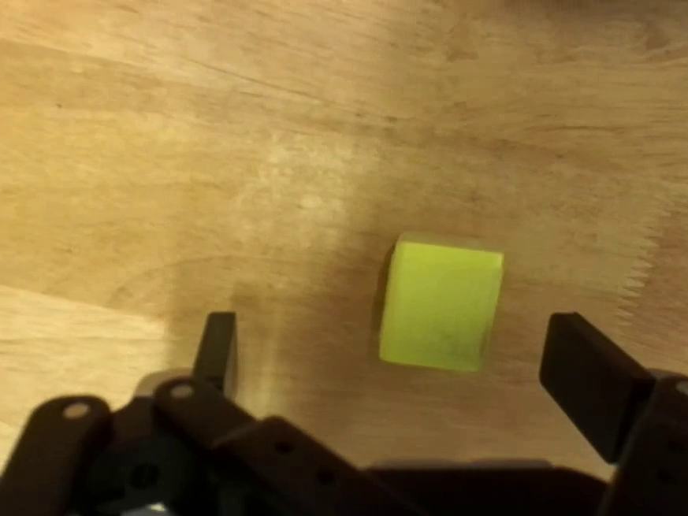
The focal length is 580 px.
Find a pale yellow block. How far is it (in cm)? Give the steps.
Location: (440, 307)
Edge pixels: (429, 368), (450, 239)
Size in the image = √((450 − 429)² + (368 − 239)²) = 131 px
Actual size ≈ 3.5 cm
Depth = focal length × actual size ÷ size in the image = 580 × 3.5 ÷ 131 = 15.5 cm
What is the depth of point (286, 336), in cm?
19.0
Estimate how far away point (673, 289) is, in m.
0.179
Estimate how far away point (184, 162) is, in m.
0.179
